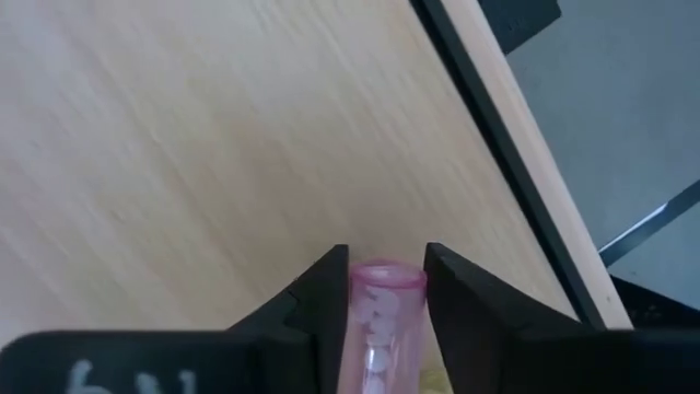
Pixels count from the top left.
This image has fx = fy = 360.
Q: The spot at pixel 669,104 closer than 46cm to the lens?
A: nope
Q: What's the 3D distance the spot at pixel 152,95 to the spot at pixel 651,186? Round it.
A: 148cm
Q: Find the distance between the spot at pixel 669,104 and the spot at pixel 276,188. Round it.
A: 148cm
